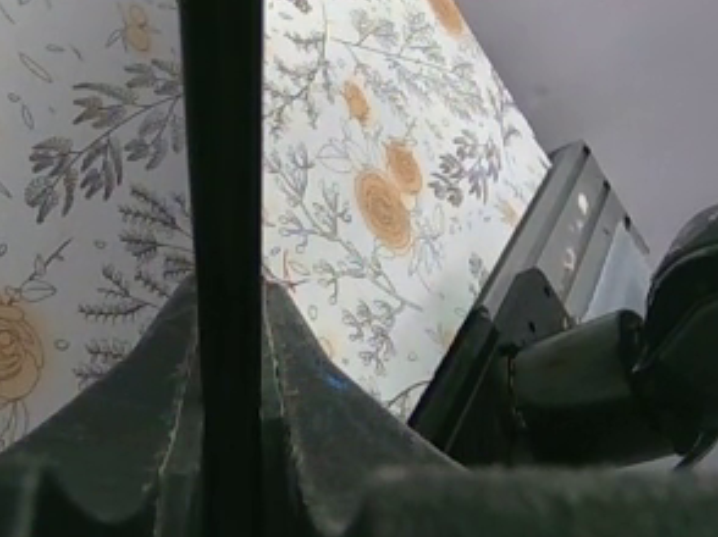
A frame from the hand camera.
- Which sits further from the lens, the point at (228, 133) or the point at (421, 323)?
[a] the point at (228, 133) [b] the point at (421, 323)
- b
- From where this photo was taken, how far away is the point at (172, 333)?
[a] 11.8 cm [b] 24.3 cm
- a
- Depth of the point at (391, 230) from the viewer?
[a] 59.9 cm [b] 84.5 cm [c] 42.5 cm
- c
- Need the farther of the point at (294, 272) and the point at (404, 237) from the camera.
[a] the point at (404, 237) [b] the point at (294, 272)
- a
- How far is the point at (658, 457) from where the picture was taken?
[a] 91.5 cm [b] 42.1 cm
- b
